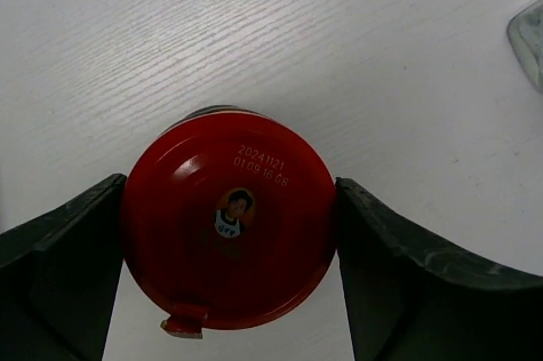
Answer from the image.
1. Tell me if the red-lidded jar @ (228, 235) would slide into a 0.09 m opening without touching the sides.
Yep
